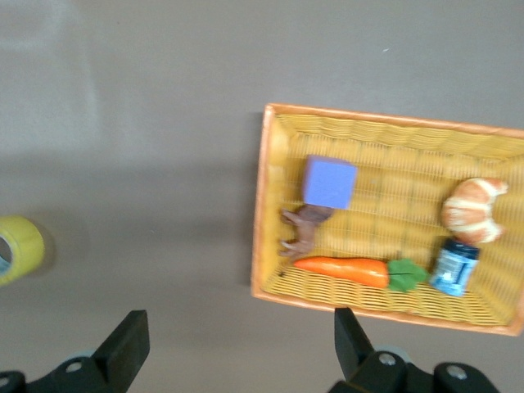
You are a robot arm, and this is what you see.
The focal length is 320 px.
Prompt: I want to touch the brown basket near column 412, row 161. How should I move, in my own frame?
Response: right by 23.8 cm / up by 7.7 cm / forward by 32.0 cm

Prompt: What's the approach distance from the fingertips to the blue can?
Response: about 28.1 cm

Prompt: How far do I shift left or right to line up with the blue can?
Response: right by 29.2 cm

